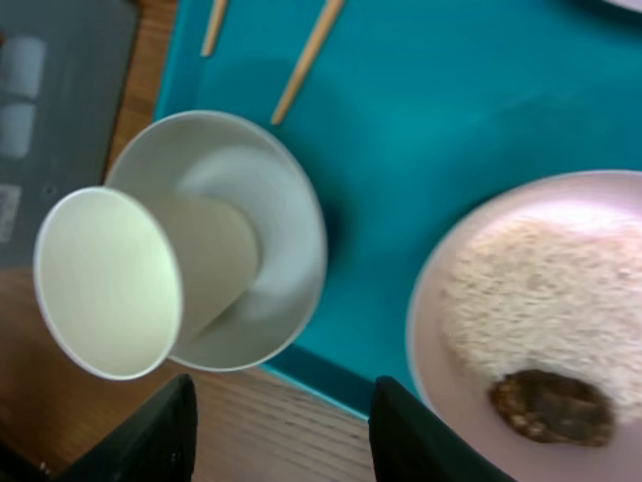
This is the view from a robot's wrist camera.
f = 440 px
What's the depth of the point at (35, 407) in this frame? roughly 31.3 cm
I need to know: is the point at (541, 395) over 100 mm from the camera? yes
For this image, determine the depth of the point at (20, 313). roughly 30.4 cm
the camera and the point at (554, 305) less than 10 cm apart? no
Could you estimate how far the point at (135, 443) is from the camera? roughly 6.1 cm
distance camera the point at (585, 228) roughly 18.2 cm
